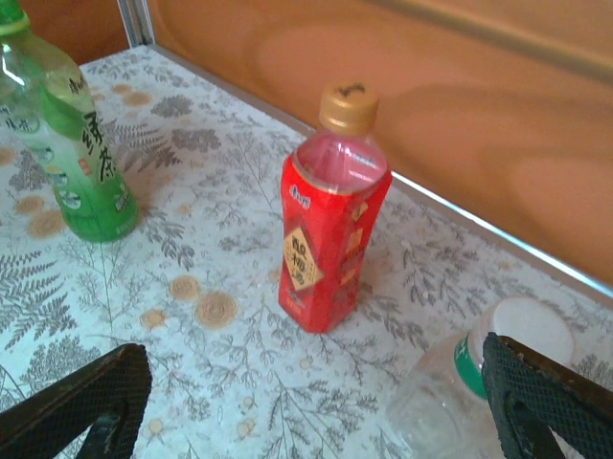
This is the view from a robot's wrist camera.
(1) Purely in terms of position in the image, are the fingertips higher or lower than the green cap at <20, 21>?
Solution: lower
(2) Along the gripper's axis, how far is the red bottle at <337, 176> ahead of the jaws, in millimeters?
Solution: 128 mm
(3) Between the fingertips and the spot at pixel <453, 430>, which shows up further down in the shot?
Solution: the spot at pixel <453, 430>
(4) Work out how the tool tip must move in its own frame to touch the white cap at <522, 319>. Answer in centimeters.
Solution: right by 9.9 cm, down by 4.4 cm and forward by 6.7 cm
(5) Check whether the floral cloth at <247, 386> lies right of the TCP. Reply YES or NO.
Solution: NO
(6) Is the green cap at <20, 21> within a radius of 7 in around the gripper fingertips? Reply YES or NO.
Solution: NO
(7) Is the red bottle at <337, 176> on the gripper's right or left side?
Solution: right
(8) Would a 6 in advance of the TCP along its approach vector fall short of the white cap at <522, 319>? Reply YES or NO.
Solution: NO
